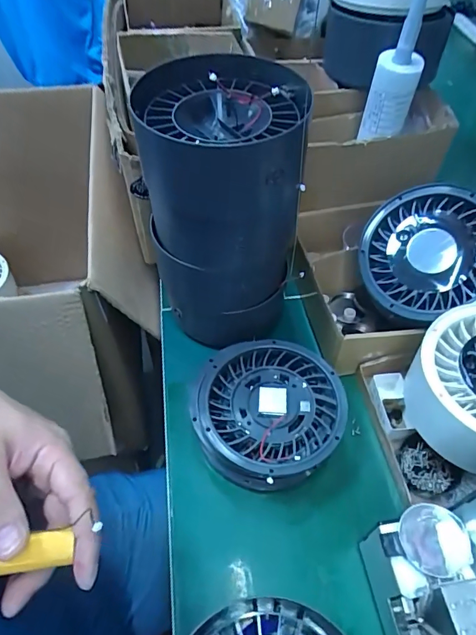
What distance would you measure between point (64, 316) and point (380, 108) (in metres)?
0.401

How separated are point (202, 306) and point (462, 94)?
2.704 ft

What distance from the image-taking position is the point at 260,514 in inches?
15.79

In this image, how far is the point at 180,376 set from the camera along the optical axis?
475 millimetres

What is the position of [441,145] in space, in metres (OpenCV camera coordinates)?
(0.243, -0.206, 0.529)

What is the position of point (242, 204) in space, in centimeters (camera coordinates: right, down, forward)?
(0.4, -8.7, 33.7)

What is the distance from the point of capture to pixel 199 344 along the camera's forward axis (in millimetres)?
510

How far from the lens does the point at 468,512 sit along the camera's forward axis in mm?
297

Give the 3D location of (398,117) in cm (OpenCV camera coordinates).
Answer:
(17.4, -21.7, 48.2)

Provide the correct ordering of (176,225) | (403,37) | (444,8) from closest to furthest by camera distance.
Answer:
(176,225)
(403,37)
(444,8)

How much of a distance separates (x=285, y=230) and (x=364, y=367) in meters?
0.179

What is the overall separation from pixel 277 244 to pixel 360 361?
0.169 metres

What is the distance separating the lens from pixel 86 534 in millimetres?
265

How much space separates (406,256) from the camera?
448mm

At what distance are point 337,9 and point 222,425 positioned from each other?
485 millimetres

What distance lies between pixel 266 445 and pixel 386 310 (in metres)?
0.189

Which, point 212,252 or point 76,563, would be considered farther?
point 212,252

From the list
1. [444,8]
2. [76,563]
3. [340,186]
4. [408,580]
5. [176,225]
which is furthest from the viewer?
[340,186]

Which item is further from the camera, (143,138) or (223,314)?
(223,314)

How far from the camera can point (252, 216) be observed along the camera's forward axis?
1.139 feet

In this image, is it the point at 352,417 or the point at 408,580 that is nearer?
the point at 408,580

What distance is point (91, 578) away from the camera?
0.260m

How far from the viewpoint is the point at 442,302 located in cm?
43.7
